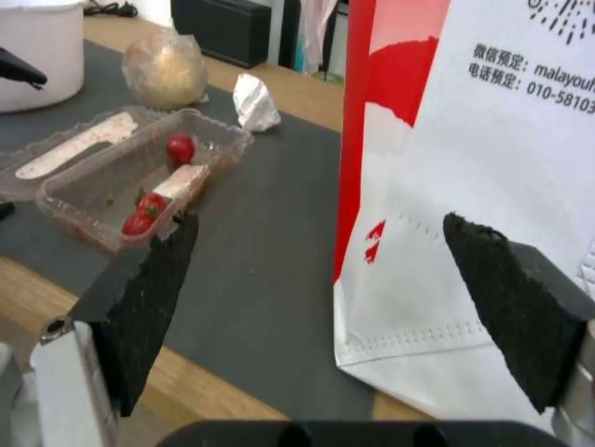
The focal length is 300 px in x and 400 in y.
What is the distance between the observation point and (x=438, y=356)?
7.01 inches

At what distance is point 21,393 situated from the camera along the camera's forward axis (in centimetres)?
6.2

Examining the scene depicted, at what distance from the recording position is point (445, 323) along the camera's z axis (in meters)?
0.172

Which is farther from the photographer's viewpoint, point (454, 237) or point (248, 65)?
point (248, 65)

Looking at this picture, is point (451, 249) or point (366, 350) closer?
point (451, 249)

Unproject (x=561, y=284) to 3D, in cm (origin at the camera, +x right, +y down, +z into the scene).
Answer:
(7.1, 1.2, 8.0)

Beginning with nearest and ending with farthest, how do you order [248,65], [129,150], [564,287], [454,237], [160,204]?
1. [564,287]
2. [454,237]
3. [160,204]
4. [129,150]
5. [248,65]

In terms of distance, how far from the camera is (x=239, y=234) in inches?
11.28

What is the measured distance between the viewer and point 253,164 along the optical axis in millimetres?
381

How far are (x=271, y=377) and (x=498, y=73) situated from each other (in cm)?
17.9

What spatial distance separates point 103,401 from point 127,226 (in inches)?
7.24

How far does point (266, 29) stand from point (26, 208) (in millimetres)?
609

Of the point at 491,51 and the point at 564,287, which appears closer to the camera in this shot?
the point at 564,287

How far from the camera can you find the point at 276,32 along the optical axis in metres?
0.945

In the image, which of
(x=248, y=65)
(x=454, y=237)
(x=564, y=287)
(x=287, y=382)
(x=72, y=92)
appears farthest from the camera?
(x=248, y=65)

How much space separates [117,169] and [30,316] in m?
0.130

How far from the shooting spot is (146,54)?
424 mm

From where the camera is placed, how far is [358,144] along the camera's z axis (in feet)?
0.630

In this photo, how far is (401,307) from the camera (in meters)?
0.181

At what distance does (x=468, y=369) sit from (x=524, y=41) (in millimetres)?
131

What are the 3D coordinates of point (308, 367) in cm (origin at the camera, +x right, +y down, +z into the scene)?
(0.7, 7.6, 20.9)

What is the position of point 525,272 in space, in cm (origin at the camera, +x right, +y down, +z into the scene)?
(6.4, 1.1, 8.4)

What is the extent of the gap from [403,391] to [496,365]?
0.179 feet
